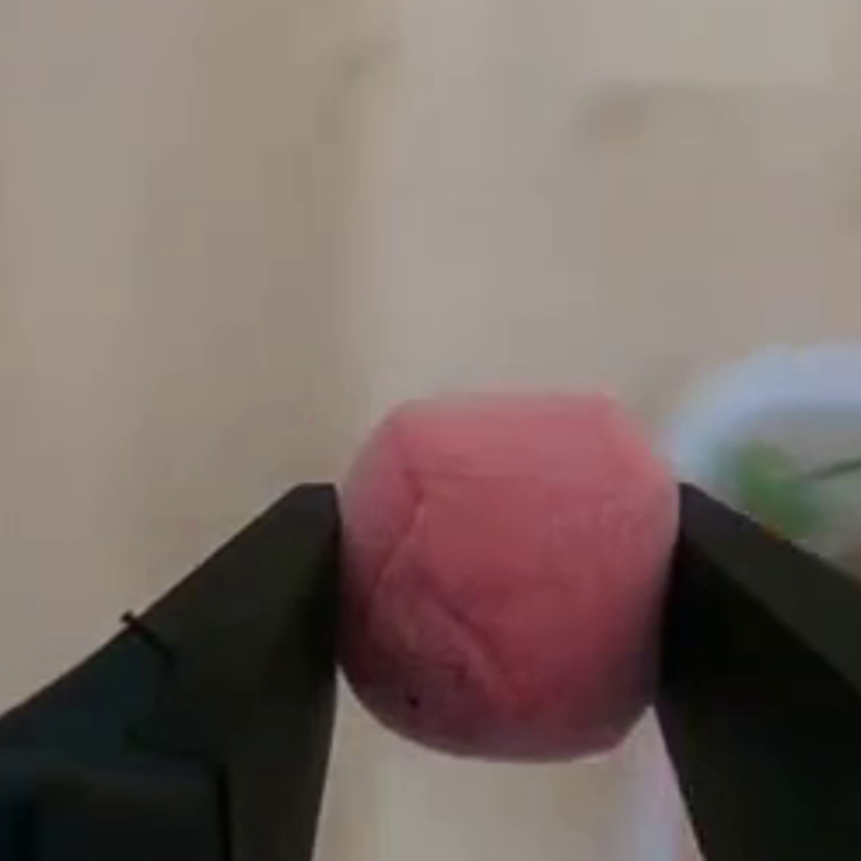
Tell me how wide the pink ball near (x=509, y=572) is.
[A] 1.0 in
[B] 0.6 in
[A]
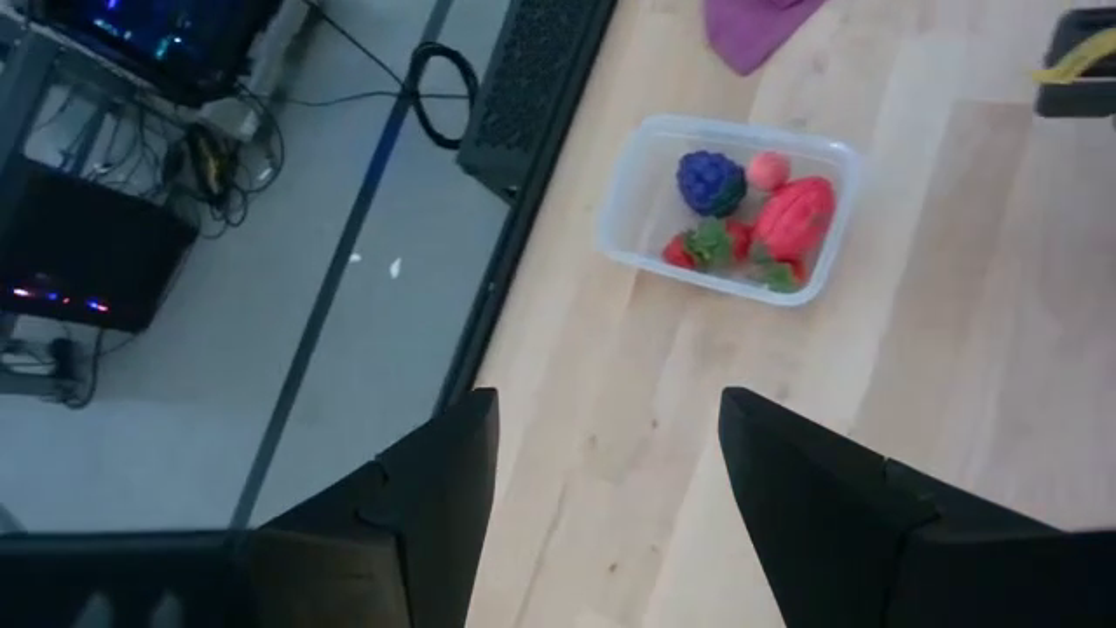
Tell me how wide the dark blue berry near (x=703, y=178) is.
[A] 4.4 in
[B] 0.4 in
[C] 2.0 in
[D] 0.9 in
[C]
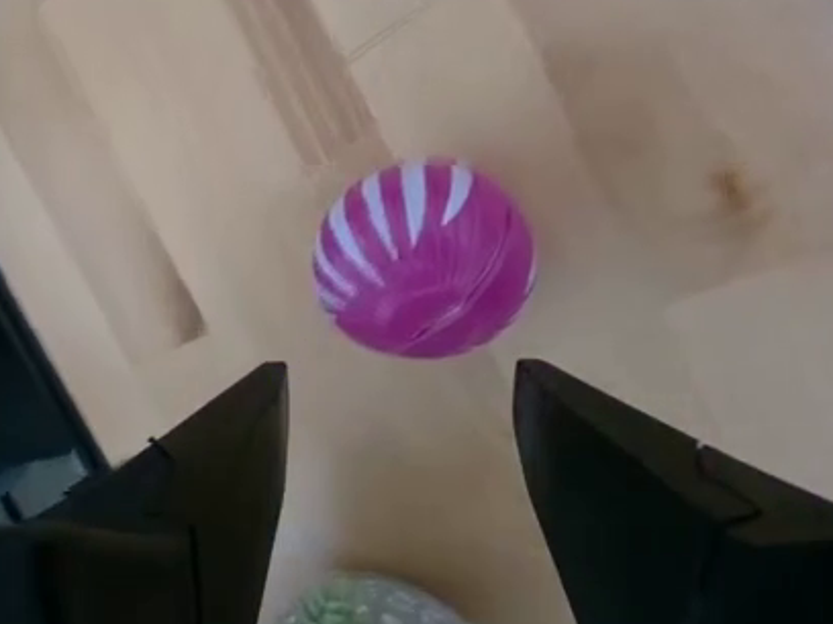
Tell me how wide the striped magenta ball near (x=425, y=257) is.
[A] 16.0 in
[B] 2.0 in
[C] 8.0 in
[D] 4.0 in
[B]
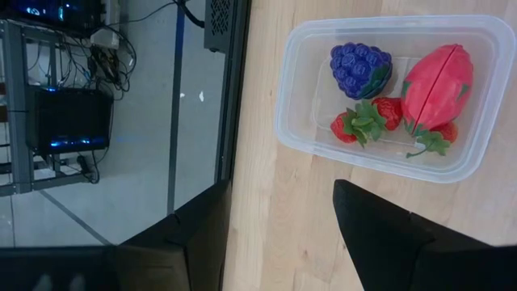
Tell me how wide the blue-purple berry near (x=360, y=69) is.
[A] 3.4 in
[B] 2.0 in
[B]
